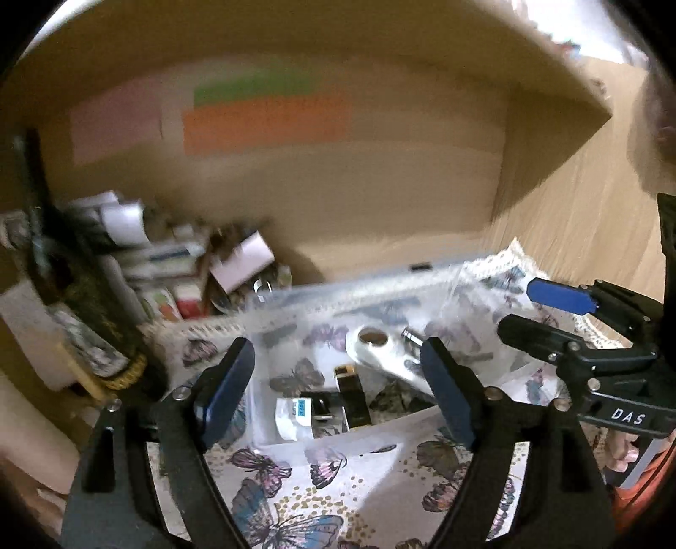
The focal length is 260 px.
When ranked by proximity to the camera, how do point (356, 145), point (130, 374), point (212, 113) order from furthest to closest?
point (356, 145)
point (212, 113)
point (130, 374)

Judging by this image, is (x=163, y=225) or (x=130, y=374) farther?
(x=163, y=225)

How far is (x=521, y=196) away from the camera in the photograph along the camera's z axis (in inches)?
14.61

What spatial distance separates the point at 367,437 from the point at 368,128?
0.343 meters

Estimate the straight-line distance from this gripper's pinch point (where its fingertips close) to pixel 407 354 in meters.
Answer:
0.146

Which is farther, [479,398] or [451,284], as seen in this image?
[451,284]

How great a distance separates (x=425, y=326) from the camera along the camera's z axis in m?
0.315

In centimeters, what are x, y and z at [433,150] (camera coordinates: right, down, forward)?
(14.7, -18.9, 35.1)

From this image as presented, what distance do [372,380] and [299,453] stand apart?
124mm

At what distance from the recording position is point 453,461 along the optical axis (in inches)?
6.70

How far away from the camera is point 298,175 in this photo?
12.51 inches

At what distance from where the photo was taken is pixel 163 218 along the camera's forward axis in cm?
26.4

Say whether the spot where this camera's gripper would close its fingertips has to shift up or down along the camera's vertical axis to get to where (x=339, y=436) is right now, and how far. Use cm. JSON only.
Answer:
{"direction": "down", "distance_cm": 6.7}

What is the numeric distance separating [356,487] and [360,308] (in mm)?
224

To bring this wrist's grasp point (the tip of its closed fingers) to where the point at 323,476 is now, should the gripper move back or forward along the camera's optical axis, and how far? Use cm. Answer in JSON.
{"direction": "forward", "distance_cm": 3.5}

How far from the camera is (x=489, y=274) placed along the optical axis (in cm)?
39.9

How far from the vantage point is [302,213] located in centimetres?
34.8

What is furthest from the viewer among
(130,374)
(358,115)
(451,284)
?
(451,284)

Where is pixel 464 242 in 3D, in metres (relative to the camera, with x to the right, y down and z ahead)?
(0.252, -0.061, 0.477)

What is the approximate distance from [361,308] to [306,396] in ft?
0.485

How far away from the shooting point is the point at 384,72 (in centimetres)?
26.4

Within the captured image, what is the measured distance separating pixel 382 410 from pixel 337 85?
0.369 m

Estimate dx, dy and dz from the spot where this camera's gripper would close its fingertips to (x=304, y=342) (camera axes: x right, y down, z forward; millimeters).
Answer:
(-39, 46, 162)

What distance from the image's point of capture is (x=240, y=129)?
26.1 centimetres

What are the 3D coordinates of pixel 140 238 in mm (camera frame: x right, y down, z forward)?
(-182, -32, 186)

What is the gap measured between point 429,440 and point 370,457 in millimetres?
57
